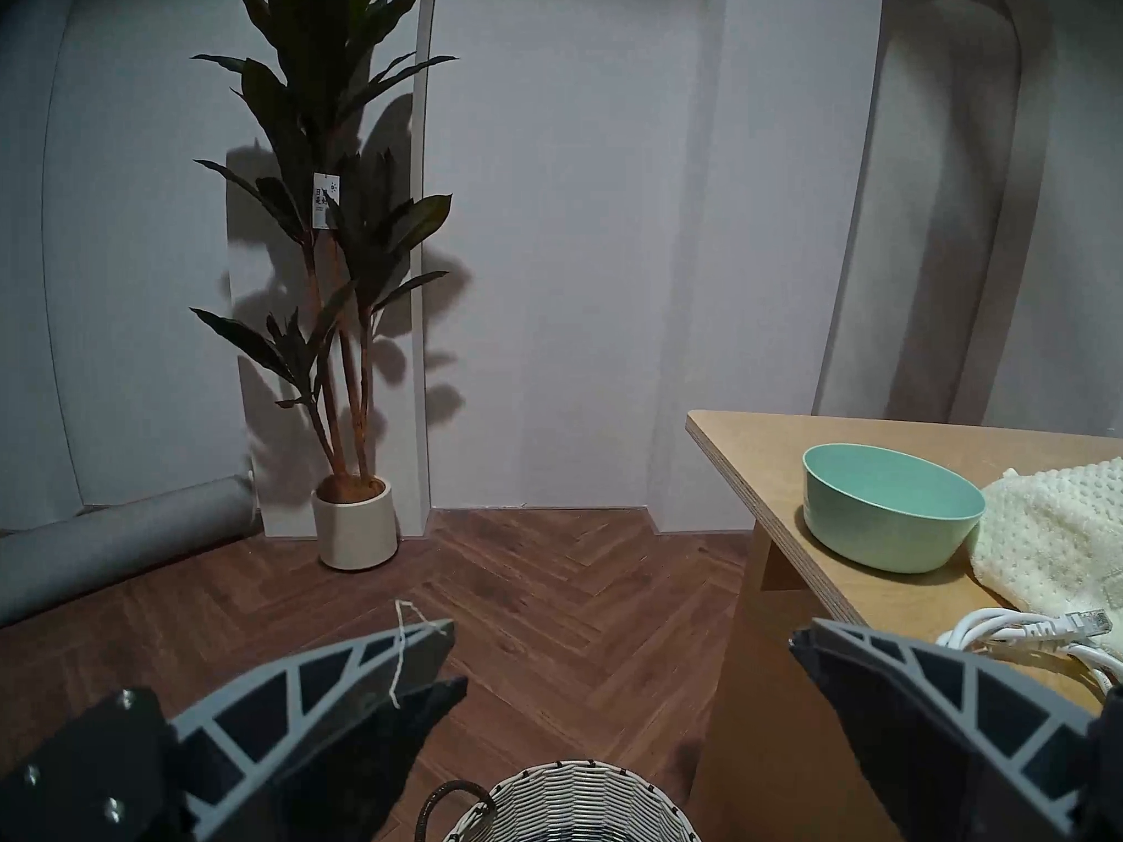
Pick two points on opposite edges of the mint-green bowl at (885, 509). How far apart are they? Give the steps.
Real size ≈ 10.2 cm
Edge pixels: (804, 483), (966, 535)
Size in pixels = sqrt((966 - 804)^2 + (535 - 483)^2) = 170 px
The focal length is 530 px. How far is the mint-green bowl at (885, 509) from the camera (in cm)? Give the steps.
Distance = focal length * real size / size in pixels = 530 * 10.2 / 170 = 31.8 cm
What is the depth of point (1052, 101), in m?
1.564
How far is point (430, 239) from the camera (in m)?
1.534
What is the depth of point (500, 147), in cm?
147.4
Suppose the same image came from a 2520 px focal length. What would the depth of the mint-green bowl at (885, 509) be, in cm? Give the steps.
Distance = focal length * real size / size in pixels = 2520 * 10.2 / 170 = 151.2 cm
